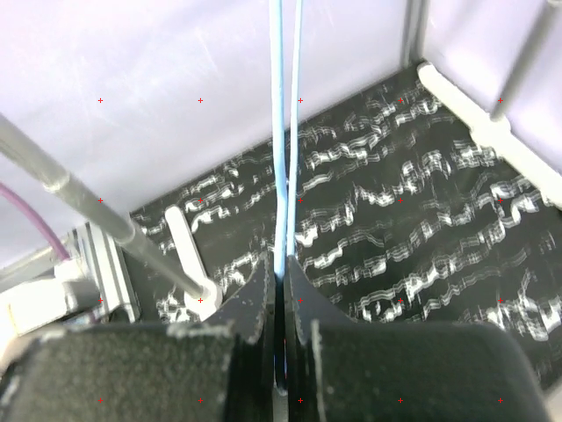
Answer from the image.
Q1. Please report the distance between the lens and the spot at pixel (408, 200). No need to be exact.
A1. ~60 cm

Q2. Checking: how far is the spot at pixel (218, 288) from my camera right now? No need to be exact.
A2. ~58 cm

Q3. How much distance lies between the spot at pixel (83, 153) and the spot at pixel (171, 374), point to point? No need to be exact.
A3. ~64 cm

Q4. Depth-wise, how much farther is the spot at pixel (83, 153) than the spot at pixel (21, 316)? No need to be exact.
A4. ~34 cm

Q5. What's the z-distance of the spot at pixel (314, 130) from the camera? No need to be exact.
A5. ~70 cm

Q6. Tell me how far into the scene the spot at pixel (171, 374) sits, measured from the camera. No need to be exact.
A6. ~3 cm

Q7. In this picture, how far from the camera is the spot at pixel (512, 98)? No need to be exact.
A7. ~53 cm

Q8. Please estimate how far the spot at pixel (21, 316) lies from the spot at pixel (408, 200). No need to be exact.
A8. ~54 cm

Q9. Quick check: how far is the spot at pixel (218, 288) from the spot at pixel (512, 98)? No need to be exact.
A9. ~56 cm

